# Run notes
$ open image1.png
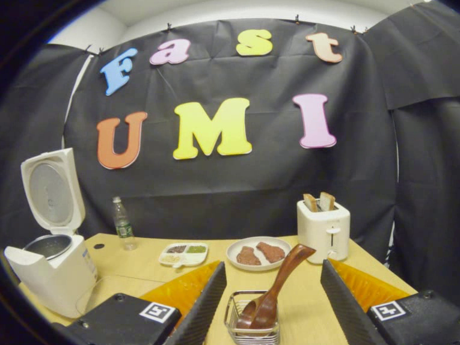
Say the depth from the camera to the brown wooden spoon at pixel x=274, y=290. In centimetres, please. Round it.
22 cm.

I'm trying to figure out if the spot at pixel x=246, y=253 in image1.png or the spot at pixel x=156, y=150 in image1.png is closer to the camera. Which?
The spot at pixel x=246, y=253 in image1.png.

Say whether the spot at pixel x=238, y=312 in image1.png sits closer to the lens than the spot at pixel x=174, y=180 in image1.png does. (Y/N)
Y.

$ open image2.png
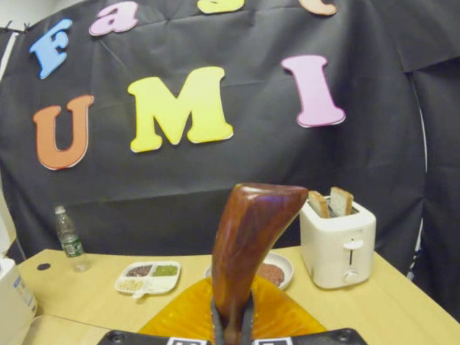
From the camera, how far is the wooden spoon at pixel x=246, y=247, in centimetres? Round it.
8 cm.

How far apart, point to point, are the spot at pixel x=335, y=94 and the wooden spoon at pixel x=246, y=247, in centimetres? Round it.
79 cm.

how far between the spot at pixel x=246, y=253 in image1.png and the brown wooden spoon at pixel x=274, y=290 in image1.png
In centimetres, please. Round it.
34 cm.

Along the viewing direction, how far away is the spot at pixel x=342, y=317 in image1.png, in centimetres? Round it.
7 cm.

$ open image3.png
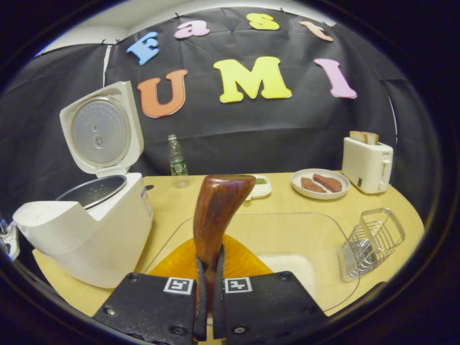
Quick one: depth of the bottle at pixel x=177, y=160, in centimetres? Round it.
53 cm.

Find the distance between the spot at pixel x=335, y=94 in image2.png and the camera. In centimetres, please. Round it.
71 cm.

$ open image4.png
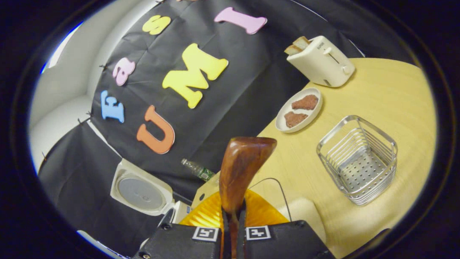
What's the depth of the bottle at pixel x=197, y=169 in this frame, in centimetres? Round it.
59 cm.

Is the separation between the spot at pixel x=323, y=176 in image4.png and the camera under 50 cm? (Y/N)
Y.

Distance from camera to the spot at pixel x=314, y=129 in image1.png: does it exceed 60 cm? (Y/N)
Y.

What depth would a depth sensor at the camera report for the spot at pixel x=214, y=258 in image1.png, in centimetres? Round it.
55 cm.

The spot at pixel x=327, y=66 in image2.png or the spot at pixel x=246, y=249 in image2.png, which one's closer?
The spot at pixel x=246, y=249 in image2.png.

